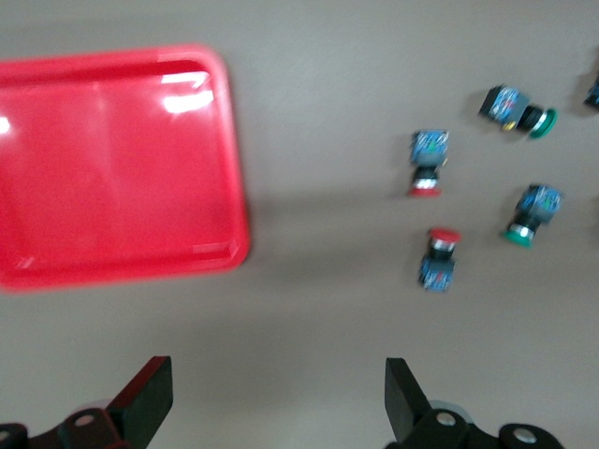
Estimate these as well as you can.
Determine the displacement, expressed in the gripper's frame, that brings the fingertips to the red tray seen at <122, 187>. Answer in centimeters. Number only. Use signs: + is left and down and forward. (+21.9, -8.8, +30.2)
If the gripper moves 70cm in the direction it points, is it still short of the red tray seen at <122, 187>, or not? Nope.
